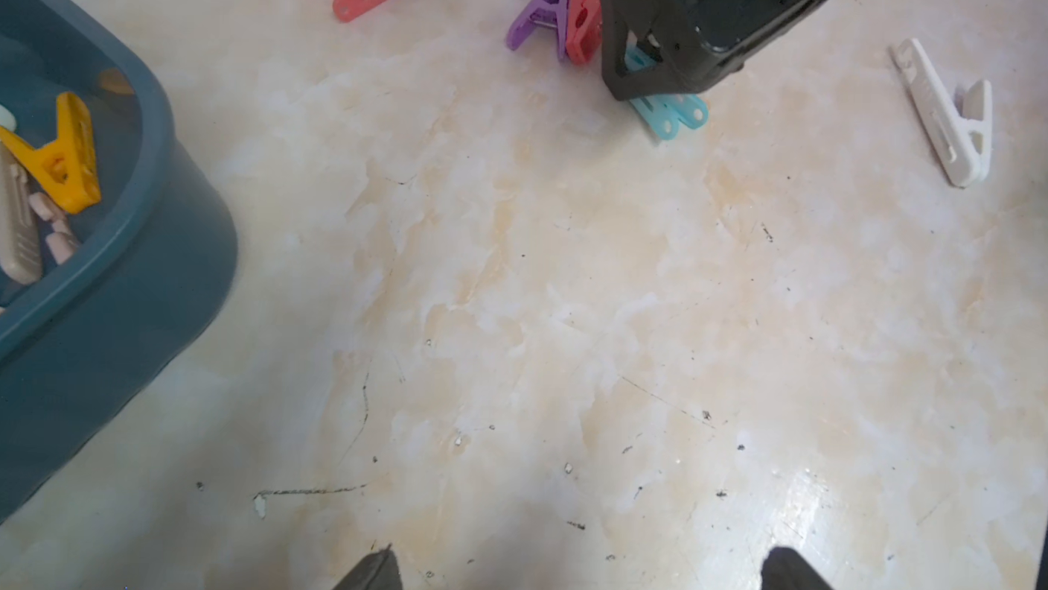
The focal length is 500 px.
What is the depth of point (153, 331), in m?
0.16
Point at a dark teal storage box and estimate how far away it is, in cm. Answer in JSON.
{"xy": [10, 50], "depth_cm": 19.4}
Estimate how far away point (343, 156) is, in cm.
21.6
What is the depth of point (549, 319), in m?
0.20
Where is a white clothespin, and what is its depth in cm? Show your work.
Position in the image: (957, 130)
Endpoints: (922, 120), (991, 88)
Apparent size = sqrt((991 - 922)**2 + (120 - 88)**2) = 76 px
Real size ~ 3.6 cm
Distance from the camera = focal length * real size / apparent size = 500 * 3.6 / 76 = 23.7 cm
